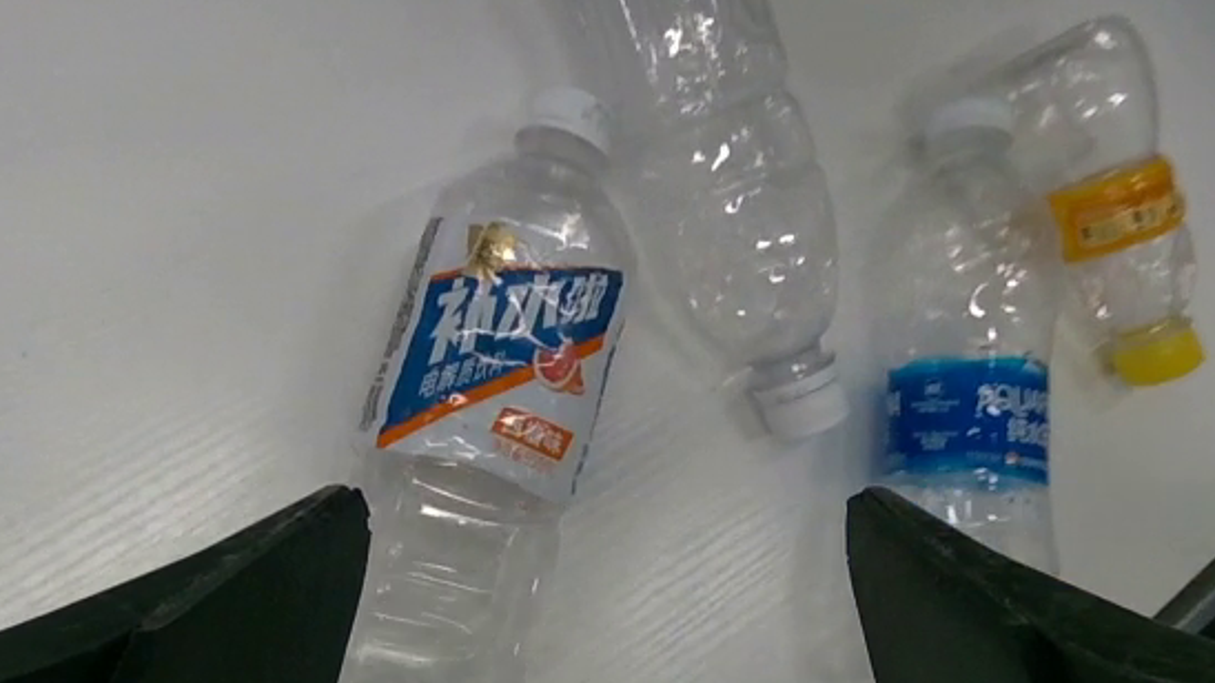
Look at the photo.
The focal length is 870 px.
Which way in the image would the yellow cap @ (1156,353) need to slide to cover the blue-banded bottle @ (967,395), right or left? left
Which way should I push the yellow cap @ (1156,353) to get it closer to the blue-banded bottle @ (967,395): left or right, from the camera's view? left
